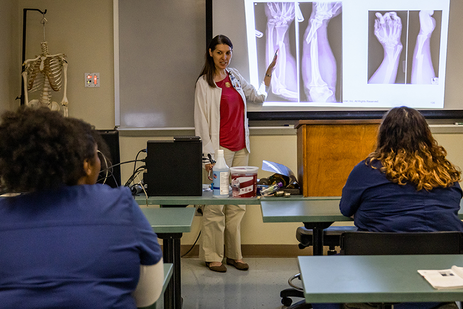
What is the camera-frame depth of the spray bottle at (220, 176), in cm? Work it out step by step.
Opposite edges: (221, 149), (221, 197)
Real span across the line of sight ~ 24.9 cm
Span in pixels = 197 - 149 = 48 px
Focal length ~ 390 px
Distance = focal length * real span / span in pixels = 390 * 24.9 / 48 = 202.3 cm
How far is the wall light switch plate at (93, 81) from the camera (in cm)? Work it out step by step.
Opposite edges: (84, 80), (99, 80)
Real span across the line of sight ~ 12.7 cm
Span in pixels = 99 - 84 = 15 px
Distance = focal length * real span / span in pixels = 390 * 12.7 / 15 = 330.2 cm
